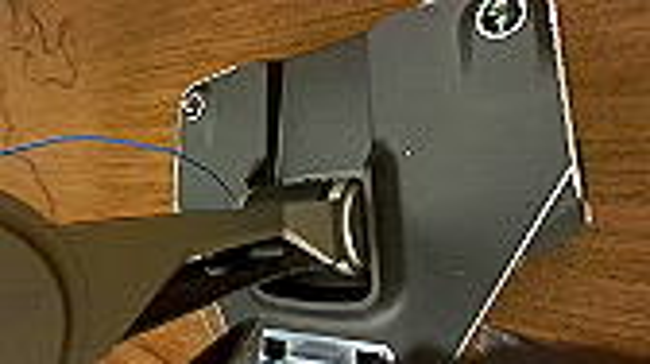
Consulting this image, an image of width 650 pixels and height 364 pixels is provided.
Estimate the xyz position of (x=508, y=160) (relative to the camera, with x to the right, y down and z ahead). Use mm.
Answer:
(215, -25, 408)

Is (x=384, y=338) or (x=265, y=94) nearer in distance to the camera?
(x=384, y=338)

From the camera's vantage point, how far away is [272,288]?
1.788ft

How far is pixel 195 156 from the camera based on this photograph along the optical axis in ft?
2.21

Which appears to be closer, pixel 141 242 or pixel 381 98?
pixel 141 242

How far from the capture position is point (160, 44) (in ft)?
3.14

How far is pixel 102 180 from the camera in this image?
1122mm

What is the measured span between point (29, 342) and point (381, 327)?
380mm

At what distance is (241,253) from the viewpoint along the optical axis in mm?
397

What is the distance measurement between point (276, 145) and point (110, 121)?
715 millimetres

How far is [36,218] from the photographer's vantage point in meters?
0.16

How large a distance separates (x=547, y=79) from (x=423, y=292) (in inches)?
11.31

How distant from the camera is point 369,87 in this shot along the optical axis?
545 mm

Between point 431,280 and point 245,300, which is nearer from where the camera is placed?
point 431,280

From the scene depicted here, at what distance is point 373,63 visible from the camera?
0.51 metres

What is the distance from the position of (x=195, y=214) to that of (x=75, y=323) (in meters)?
0.10

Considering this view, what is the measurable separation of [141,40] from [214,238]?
0.94 metres

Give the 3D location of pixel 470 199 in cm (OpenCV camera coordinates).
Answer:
(17.6, 2.1, 42.1)

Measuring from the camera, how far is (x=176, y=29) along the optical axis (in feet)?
3.06

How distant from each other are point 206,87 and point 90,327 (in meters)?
0.57

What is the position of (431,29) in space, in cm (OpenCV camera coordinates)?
(14.4, -20.5, 46.9)

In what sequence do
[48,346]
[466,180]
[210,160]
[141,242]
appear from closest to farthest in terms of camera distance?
[48,346]
[141,242]
[466,180]
[210,160]

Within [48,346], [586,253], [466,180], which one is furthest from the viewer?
[586,253]
